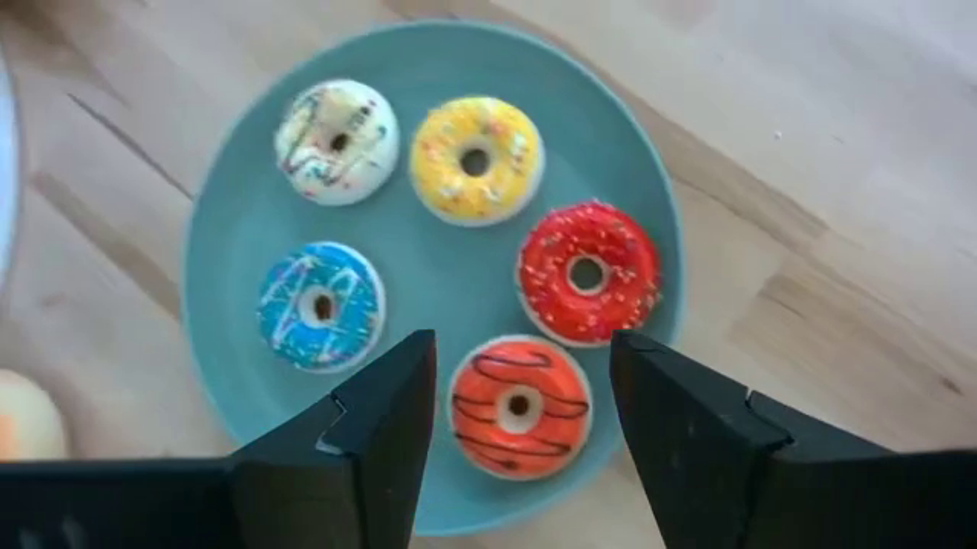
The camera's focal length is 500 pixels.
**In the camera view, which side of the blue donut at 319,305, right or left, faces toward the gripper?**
right

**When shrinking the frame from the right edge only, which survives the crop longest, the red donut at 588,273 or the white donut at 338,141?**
the white donut

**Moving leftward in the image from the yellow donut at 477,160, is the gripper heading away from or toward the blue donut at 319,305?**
toward

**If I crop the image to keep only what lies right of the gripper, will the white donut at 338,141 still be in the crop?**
no

